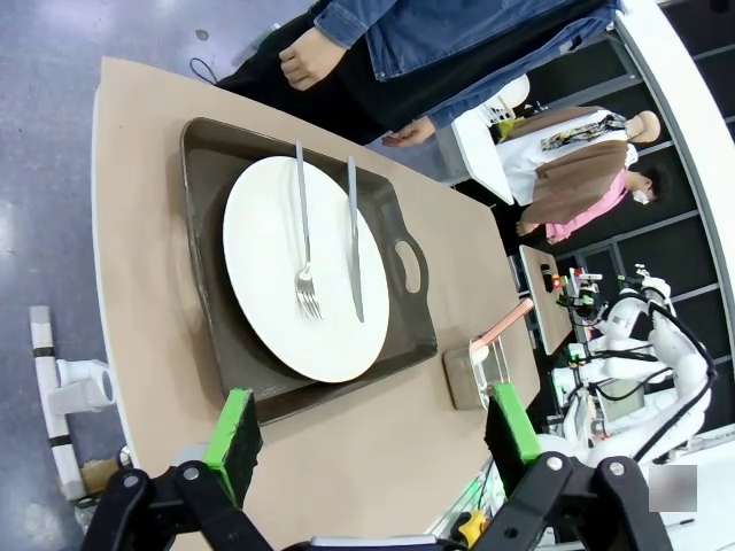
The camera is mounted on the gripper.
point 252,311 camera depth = 357 mm
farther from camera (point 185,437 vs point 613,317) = point 613,317
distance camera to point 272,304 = 389 mm
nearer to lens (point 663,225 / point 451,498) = point 451,498
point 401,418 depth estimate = 537 mm
